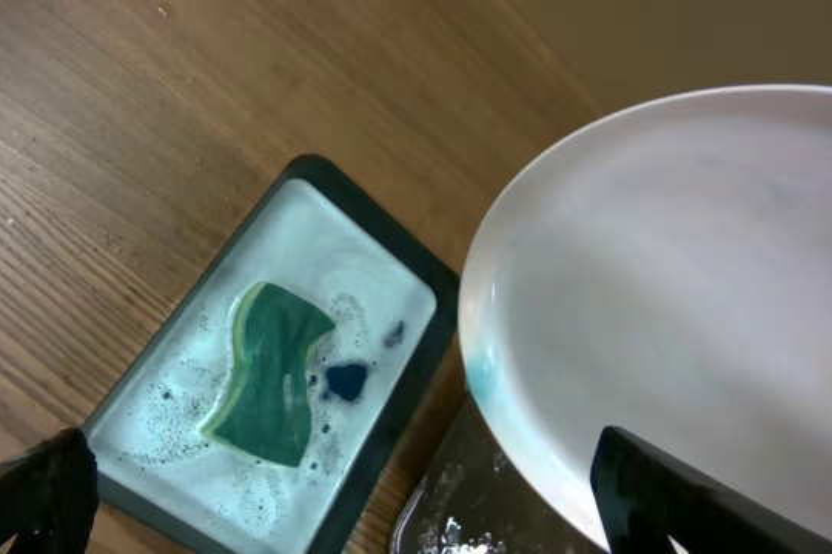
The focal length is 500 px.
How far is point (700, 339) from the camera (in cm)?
19.1
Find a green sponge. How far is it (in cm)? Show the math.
Location: (267, 370)
Edge pixels: (250, 454), (295, 294)
Span in the image = √((295 − 250)² + (454 − 294)²) = 166 px
Actual span ≈ 11.9 cm
Distance from the camera = focal length × actual span / span in the image = 500 × 11.9 / 166 = 35.8 cm
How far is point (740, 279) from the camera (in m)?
0.175
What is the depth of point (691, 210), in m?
0.174
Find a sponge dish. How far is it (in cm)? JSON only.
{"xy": [159, 416], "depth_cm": 33.0}
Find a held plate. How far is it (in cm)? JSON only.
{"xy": [684, 293], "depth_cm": 18.8}
